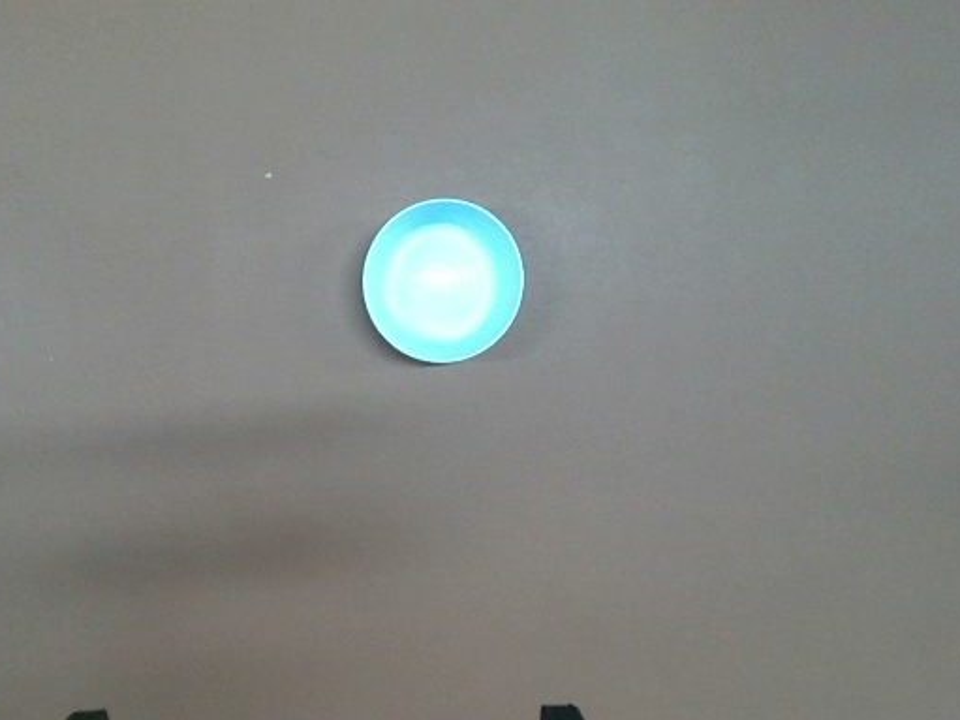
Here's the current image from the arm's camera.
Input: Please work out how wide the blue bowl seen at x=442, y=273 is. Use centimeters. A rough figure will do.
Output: Around 12 cm
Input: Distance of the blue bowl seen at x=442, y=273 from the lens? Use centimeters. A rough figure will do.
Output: Around 58 cm
